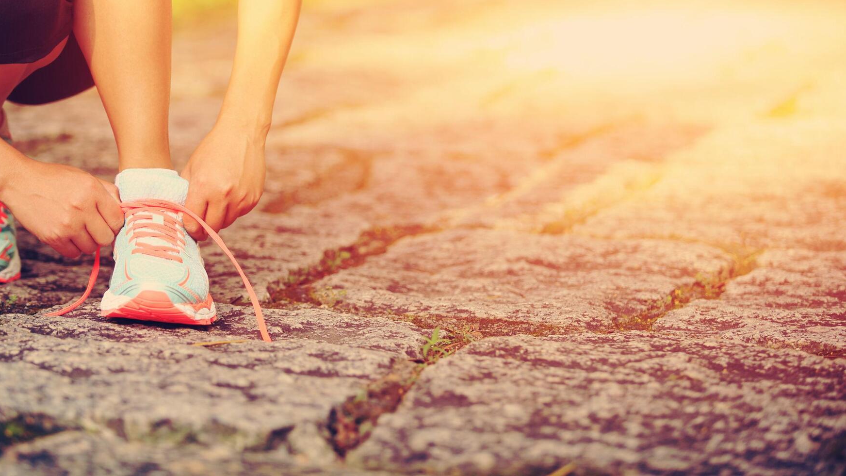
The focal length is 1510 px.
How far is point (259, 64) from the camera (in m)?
1.392
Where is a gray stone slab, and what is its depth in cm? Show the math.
Pixel: (524, 281)
Edges: (313, 287), (732, 268)
Span in pixels = sqrt((732 - 313)^2 + (287 - 268)^2) = 419 px
True span ≈ 40.3 cm
Distance = focal length * true span / span in pixels = 1510 * 40.3 / 419 = 145.2 cm
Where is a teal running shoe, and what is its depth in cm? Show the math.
Pixel: (156, 255)
Edges: (144, 170), (167, 320)
Span in pixels = sqrt((167 - 144)^2 + (320 - 170)^2) = 152 px
True span ≈ 12.9 cm
Distance = focal length * true span / span in pixels = 1510 * 12.9 / 152 = 128.2 cm
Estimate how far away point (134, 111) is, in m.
1.338
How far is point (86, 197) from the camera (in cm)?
128.4
